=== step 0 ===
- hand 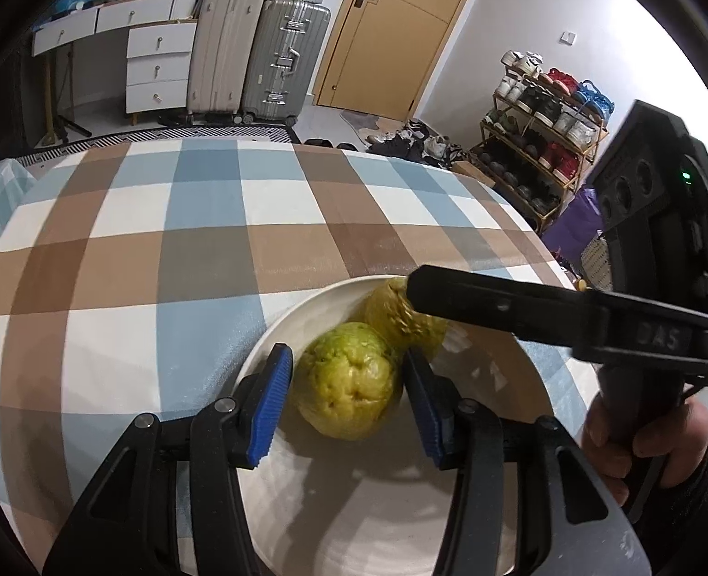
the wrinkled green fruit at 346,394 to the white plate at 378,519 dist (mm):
98
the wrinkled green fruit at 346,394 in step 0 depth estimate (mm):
119
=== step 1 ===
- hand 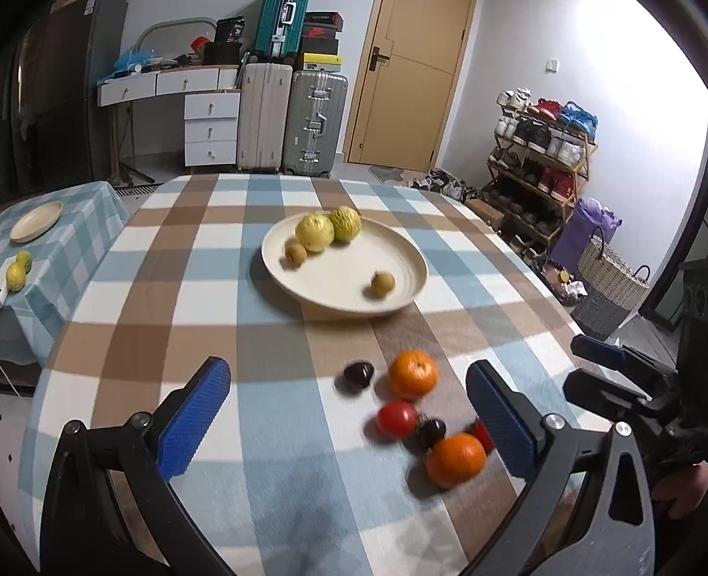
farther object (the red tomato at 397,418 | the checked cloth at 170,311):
checked cloth
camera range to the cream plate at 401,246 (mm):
505
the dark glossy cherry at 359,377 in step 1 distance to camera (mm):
282
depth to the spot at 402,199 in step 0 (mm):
386
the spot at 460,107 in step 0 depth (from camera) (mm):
2426
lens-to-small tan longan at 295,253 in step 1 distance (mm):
414
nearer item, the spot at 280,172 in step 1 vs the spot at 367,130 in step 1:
spot at 280,172 in step 1
